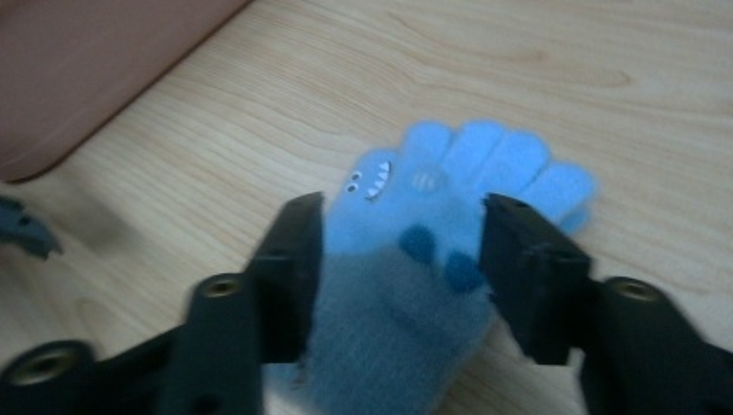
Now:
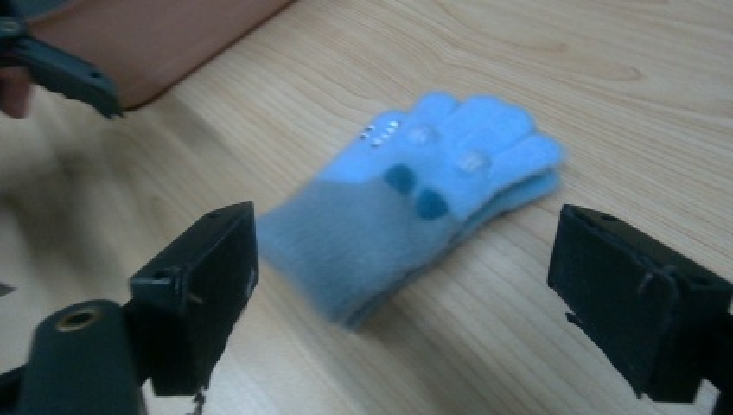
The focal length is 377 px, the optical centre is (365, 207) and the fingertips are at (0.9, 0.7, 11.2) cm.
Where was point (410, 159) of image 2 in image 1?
[422, 214]
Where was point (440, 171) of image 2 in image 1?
[463, 224]
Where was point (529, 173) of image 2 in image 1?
[568, 211]
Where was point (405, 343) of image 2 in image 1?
out of view
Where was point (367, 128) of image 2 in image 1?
[353, 176]
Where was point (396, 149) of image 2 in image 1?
[401, 201]
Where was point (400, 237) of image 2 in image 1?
[441, 324]
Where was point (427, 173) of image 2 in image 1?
[448, 229]
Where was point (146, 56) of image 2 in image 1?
[38, 111]
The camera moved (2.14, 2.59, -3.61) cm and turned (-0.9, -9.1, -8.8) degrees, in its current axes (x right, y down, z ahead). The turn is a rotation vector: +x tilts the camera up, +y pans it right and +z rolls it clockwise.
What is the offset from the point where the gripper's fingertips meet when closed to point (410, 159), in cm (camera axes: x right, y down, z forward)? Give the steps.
Match in image 1: (422, 214)
Lens distortion: small
With the camera's turn undone = (422, 214) rotated by (0.9, 9.1, 8.8) degrees = (484, 222)
Shift in x = 484 - 410 = 74 px
Pixels from centre = 484 - 365 = 119 px
Depth = (focal length * move right - pixels from centre * move ahead) / shift = (377 * 2.14 - 119 * (-3.61)) / 74 = (806.78 - (-429.59)) / 74 = 1236.37 / 74 = 16.7 cm
Right of the camera = (x - centre x) * depth / focal length = (410 - 365) * 16.7 / 377 = 2.0 cm
Down from the camera = (y - centre y) * depth / focal length = (159 - 207) * 16.7 / 377 = -2.1 cm
Offset = (right, down, depth) - fingertips = (2.0, -2.1, 16.7) - (0.9, 0.7, 11.2) = (1.1, -2.8, 5.5) cm
Between the fingers? no
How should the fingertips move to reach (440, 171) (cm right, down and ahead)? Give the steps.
Match in image 1: (463, 224)
Lens distortion: small
With the camera's turn undone = (463, 224) rotated by (0.9, 9.1, 8.8) degrees = (526, 239)
Shift in x = 526 - 440 = 86 px
Pixels from centre = 526 - 365 = 161 px
Depth = (focal length * move right - pixels from centre * move ahead) / shift = (377 * 2.14 - 161 * (-3.61)) / 86 = (806.78 - (-581.21)) / 86 = 1387.99 / 86 = 16.1 cm
Right of the camera = (x - centre x) * depth / focal length = (440 - 365) * 16.1 / 377 = 3.2 cm
Down from the camera = (y - centre y) * depth / focal length = (171 - 207) * 16.1 / 377 = -1.5 cm
Offset = (right, down, depth) - fingertips = (3.2, -1.5, 16.1) - (0.9, 0.7, 11.2) = (2.3, -2.2, 4.9) cm
Between the fingers? no
